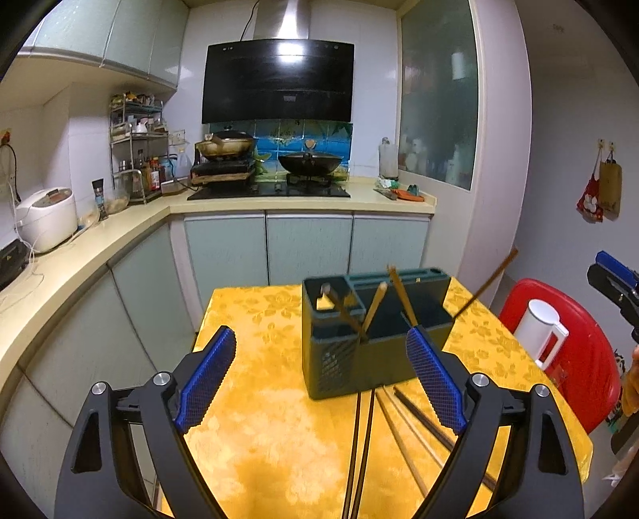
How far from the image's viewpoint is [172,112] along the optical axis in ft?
3.68

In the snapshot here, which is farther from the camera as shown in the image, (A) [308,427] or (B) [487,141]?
(B) [487,141]

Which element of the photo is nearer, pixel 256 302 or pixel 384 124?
pixel 256 302

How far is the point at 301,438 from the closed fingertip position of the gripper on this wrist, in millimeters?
229

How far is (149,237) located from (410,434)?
0.98 meters

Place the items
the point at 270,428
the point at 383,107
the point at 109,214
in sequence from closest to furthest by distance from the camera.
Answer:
the point at 270,428
the point at 109,214
the point at 383,107

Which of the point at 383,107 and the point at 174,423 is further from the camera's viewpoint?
the point at 383,107

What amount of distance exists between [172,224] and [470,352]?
1.14m

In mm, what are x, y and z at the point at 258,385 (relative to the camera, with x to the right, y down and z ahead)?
(-92, 181, 334)

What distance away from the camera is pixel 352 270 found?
114.0 cm

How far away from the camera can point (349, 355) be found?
278 millimetres

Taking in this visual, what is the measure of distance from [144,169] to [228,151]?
441mm

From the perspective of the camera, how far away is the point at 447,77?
753mm

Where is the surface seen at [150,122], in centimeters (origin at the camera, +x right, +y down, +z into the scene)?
(-92.5, -78.4, 94.4)

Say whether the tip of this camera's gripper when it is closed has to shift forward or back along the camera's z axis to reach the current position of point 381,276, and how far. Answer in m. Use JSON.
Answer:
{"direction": "forward", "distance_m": 0.186}

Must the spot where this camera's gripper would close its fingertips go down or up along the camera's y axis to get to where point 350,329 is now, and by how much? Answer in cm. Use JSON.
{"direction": "down", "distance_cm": 3.7}

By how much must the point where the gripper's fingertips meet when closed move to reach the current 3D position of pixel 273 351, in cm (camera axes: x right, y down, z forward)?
(-7.8, 11.4, 27.0)

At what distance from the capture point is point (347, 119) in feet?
3.94

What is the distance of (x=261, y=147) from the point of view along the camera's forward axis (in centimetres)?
133.4

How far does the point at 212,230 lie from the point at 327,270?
0.54m

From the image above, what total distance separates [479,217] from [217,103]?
1.40m

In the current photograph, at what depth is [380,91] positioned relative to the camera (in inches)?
48.53

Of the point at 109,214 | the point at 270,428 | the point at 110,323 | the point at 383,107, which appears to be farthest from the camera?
the point at 383,107

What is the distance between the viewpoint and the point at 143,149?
993 mm

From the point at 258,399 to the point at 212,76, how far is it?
4.904ft

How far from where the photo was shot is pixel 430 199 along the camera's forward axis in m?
1.05

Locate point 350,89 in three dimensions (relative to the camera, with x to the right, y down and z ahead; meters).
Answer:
(0.174, -0.980, 1.114)
